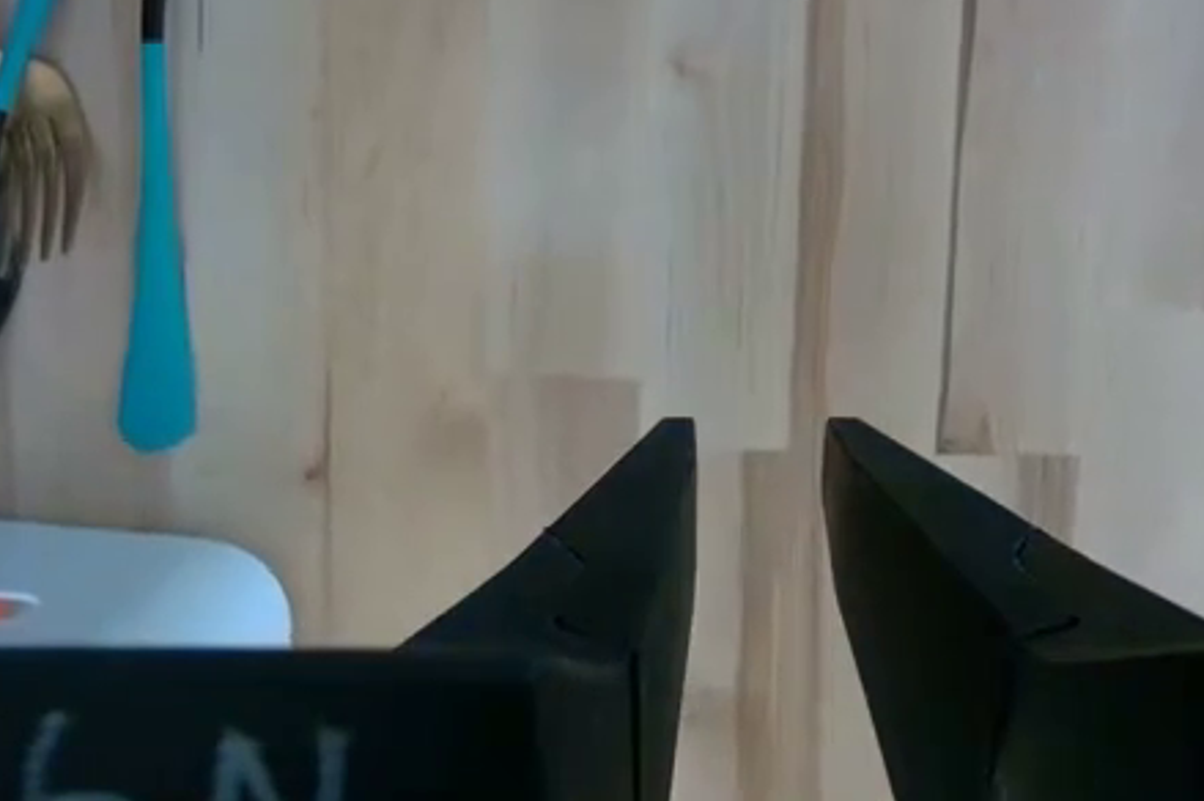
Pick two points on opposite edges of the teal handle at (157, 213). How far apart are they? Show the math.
Physical size: about 11.3 cm
Edge pixels: (157, 42), (157, 451)
Size in pixels = 451 - 42 = 409 px
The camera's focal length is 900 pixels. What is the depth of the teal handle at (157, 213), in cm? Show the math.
Depth = focal length * physical size / size in pixels = 900 * 11.3 / 409 = 24.9 cm
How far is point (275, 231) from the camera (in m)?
0.249
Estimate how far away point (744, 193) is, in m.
0.253
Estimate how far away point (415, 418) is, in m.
0.256
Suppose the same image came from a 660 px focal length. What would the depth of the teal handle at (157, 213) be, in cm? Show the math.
Depth = focal length * physical size / size in pixels = 660 * 11.3 / 409 = 18.2 cm
